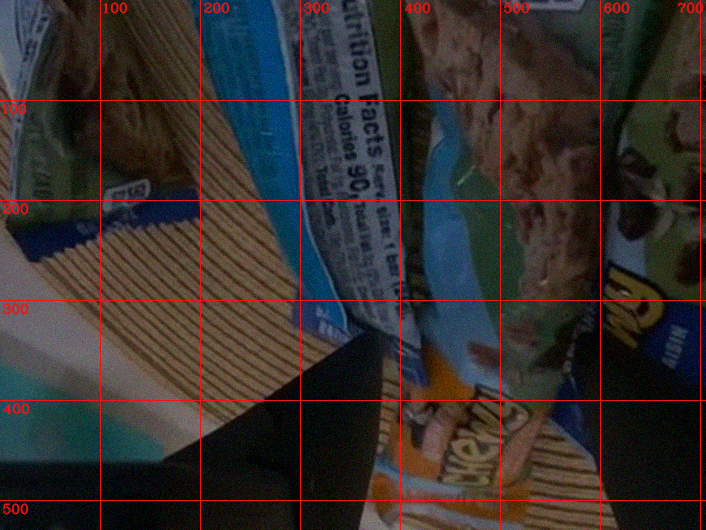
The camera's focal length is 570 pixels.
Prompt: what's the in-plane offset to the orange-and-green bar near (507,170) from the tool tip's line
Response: Move 0.2 centimeters to the right and 3.8 centimeters up to align with the orange-and-green bar near (507,170).

